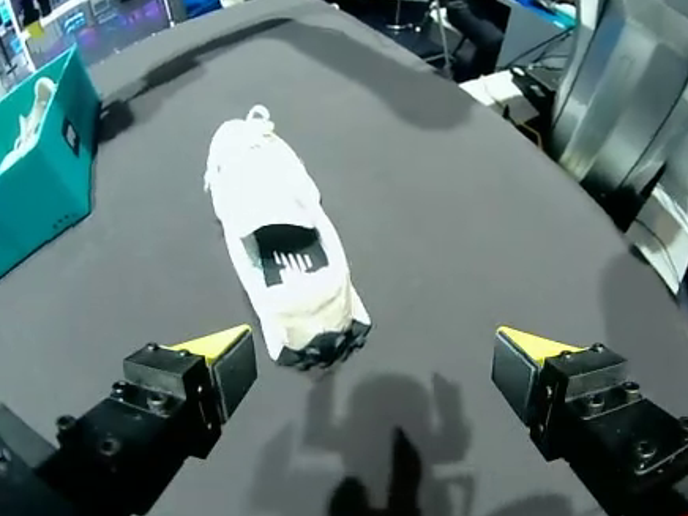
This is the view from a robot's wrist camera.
Q1. Can you tell me whether pixel [523, 344] or pixel [338, 95] is closer to the camera? Reply in plain English.
A1. Between pixel [523, 344] and pixel [338, 95], the lens is nearest to pixel [523, 344].

Q2. Please verify whether the lens is less than 100 centimeters from pixel [283, 32].
A2. Yes.

Q3. What's the extra depth of pixel [158, 60] beyond pixel [489, 447] in cm? Reply in plain English.
A3. Behind pixel [489, 447], at a greater camera distance, sits pixel [158, 60], by 33.4 centimeters.

Q4. Between pixel [338, 95] and pixel [523, 344], what's the distance in cm? Reply in plain English.
A4. The Euclidean distance from pixel [338, 95] to pixel [523, 344] measures 46.5 centimeters.

Q5. Please report the distance between the lens and pixel [422, 461]. I need it in cm. Reply in plain English.
A5. The distance from the camera to pixel [422, 461] is 23.8 centimeters.

Q6. Find the distance between pixel [450, 330] and the camera. I need it in cm. Reply in plain English.
A6. Looking through the camera, pixel [450, 330] is about 29.2 centimeters away.

